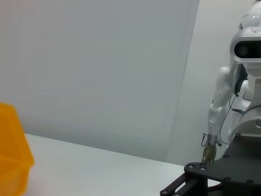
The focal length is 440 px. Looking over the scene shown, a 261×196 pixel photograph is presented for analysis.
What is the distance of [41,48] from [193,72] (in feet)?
6.520

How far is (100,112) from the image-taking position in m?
0.863

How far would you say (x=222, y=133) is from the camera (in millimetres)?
2144

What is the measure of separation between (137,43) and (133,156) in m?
0.213

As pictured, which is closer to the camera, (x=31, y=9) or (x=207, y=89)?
(x=31, y=9)

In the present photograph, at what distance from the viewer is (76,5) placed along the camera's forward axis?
83.2 centimetres

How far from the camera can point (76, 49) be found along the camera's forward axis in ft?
2.776

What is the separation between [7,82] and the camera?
866 mm

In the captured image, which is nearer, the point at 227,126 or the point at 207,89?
the point at 227,126

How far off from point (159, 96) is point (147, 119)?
2.03 inches

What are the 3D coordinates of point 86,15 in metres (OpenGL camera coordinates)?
(-0.082, 0.153, -0.834)

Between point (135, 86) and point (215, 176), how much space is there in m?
0.509

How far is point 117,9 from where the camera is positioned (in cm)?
82.9

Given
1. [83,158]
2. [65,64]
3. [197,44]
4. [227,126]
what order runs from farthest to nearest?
[197,44]
[227,126]
[65,64]
[83,158]

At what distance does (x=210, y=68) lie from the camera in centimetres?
273.7

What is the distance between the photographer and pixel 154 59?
0.840 metres

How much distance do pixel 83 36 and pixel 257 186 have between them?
1.860 feet

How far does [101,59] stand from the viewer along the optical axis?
846 millimetres

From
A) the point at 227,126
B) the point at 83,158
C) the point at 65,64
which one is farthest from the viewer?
the point at 227,126

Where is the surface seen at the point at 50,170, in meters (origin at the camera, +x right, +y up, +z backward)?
(-0.121, -0.110, -0.664)

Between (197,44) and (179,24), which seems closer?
(179,24)

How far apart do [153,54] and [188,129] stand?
201.8 centimetres

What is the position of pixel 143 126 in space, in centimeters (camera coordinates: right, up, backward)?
(2.6, -5.6, -86.3)
